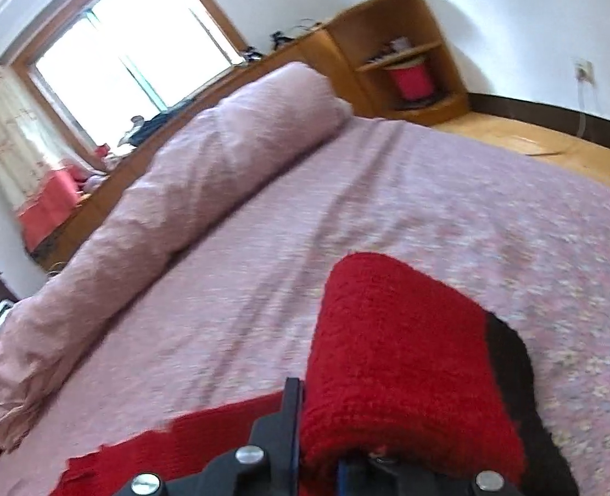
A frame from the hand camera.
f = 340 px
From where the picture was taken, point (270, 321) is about 0.319 metres away.
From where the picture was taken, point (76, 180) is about 2.175 metres away.
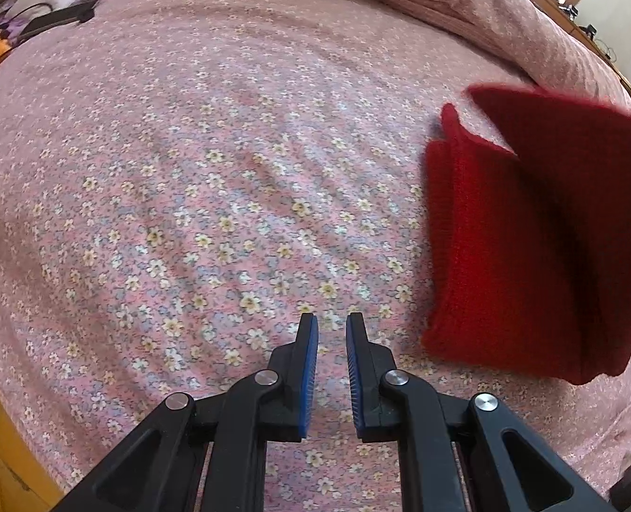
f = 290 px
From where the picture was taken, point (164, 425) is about 0.055 metres away.
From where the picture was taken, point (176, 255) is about 0.153 metres away.
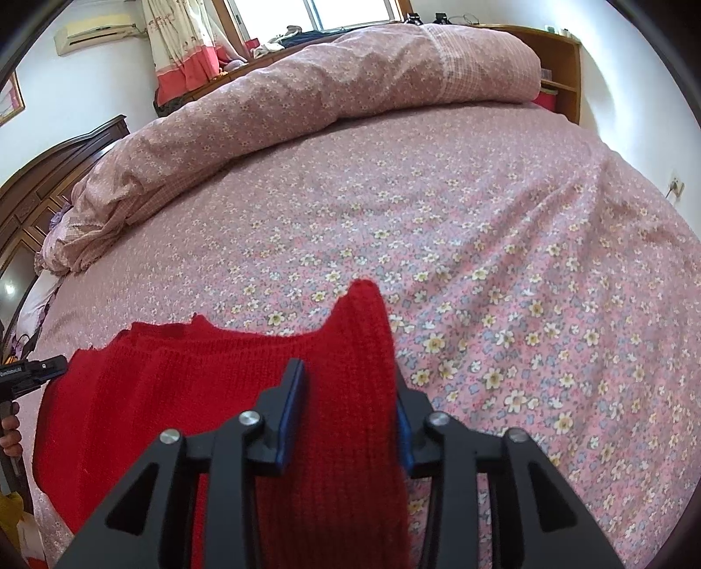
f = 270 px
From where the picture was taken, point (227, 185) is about 0.390 metres away.
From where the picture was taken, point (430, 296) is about 0.156 metres away.
